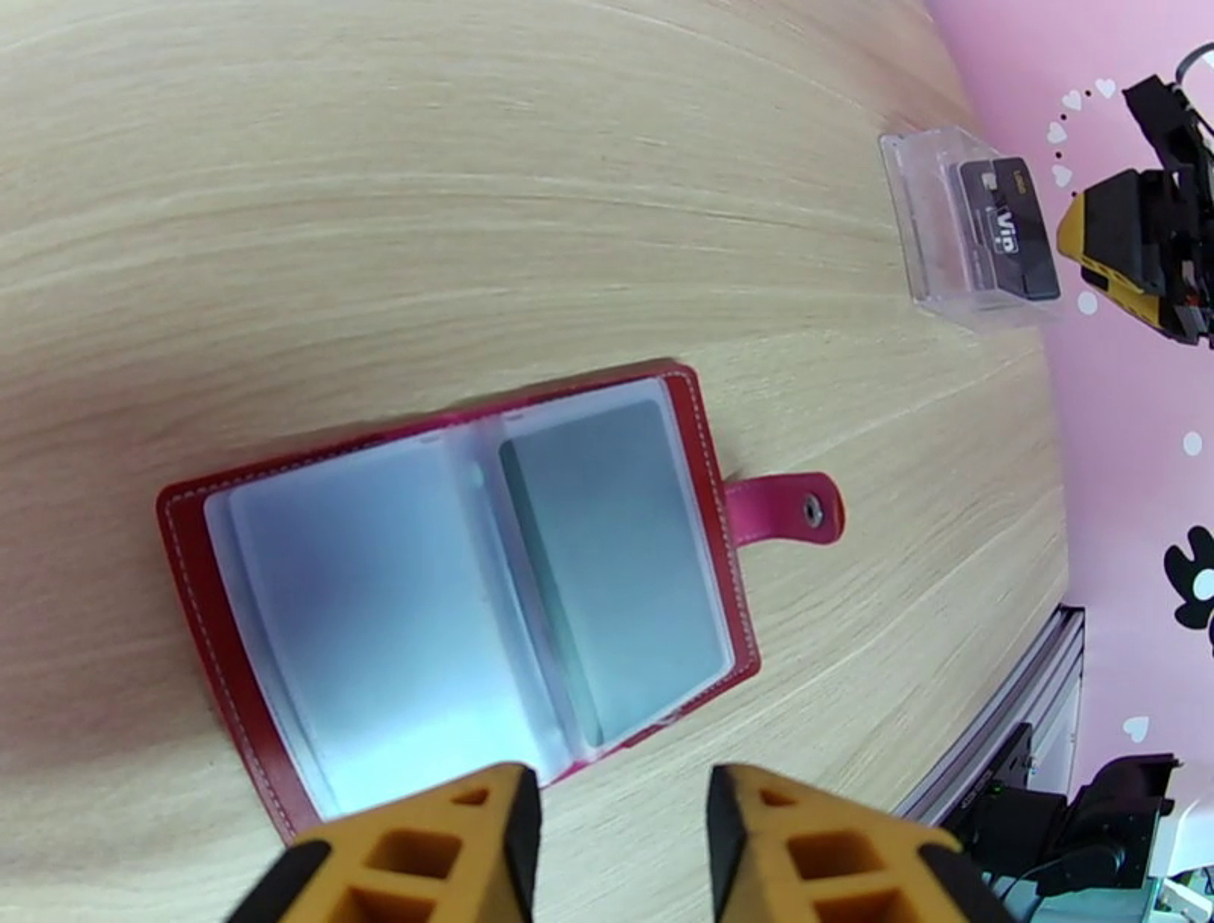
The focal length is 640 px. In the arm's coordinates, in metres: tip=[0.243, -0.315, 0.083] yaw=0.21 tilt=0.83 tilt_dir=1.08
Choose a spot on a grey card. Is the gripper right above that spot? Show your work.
Grey card: pixel (615, 568)
Spot straight below the gripper: (462, 701)
Gap right in the picture ≈ 0.044 m
Gap up in the picture ≈ 0.033 m
Picture right, in the arm's axes = (cos(yaw), sin(yaw)) = (cos(0.21), sin(0.21)) = (0.978, 0.208)
Picture up, in the arm's axes = (-sin(yaw), cos(yaw)) = (-0.208, 0.978)
Move = gap right * picture right + gap up * picture up = 0.044 * (0.978, 0.208) + 0.033 * (-0.208, 0.978) = (0.036, 0.041) m
Goal = tip + move = (0.243, -0.315) + (0.036, 0.041) = (0.279, -0.274) m
Length of the move = sqrt(0.036^2 + 0.041^2) = 0.055 m
Lined up (within 0.02 m)? 0.055 >= 0.02, so no
